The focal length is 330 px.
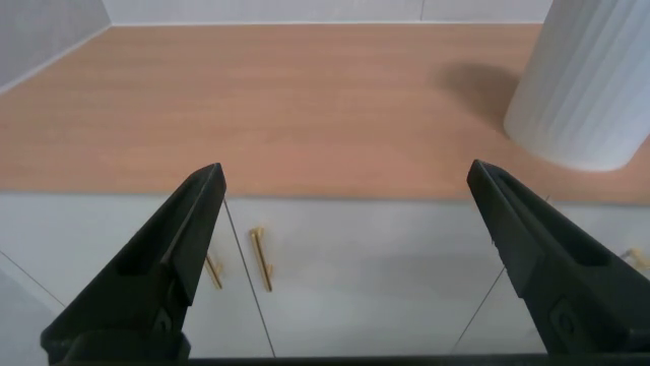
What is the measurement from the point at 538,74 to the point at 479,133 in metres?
0.097

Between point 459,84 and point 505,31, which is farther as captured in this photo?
point 505,31

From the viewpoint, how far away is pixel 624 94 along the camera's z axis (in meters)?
0.326

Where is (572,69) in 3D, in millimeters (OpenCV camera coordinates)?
(259, -123, 343)

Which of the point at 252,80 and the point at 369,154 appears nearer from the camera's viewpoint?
the point at 369,154

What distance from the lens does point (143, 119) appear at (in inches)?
19.20

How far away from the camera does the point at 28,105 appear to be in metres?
0.529

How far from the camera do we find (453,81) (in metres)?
0.579

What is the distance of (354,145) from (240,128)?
0.532 ft

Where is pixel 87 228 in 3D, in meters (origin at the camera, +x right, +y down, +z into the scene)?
(-0.324, 0.056, 0.450)

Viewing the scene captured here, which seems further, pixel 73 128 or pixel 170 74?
pixel 170 74

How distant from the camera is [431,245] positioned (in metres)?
0.463

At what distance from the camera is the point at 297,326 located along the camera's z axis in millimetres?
686

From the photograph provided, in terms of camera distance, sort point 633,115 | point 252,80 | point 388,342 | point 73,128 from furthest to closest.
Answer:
1. point 388,342
2. point 252,80
3. point 73,128
4. point 633,115

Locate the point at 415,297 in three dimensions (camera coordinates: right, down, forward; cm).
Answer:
(15.8, 19.1, 57.4)

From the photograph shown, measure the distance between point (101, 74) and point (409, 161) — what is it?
0.588 meters

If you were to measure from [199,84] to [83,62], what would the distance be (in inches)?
11.59

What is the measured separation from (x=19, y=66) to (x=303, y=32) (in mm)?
571

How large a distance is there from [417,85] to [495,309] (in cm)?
42.7

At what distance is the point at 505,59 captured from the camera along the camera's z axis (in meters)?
0.653

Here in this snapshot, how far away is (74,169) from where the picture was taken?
403 mm

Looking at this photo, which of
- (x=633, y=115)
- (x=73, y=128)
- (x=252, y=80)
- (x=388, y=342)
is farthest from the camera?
(x=388, y=342)

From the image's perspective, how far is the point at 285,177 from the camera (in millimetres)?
383
